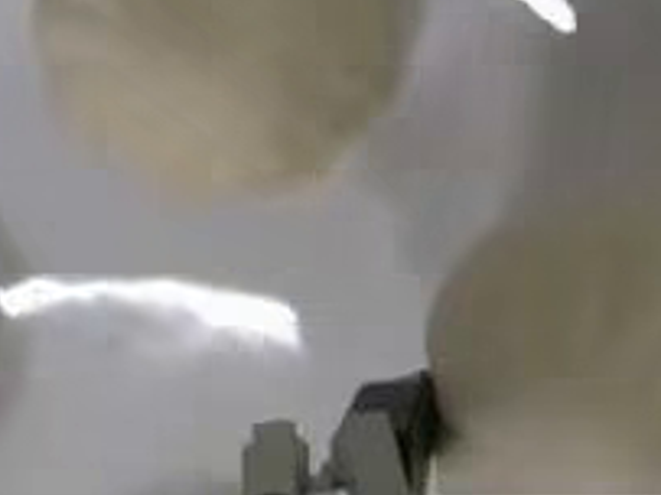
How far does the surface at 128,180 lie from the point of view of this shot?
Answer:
The surface at 128,180 sits about 28.5 centimetres away.
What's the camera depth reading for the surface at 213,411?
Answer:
I'd say 29.3 centimetres.
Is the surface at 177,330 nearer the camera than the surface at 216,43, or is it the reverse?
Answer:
I'd say the surface at 216,43.
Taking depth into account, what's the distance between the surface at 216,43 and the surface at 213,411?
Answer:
It's about 9.9 centimetres.
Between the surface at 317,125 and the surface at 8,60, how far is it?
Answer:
About 8.1 centimetres, straight-line.
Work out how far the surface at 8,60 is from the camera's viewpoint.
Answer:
It's about 28.1 centimetres away.
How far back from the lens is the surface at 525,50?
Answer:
Around 26.3 centimetres.
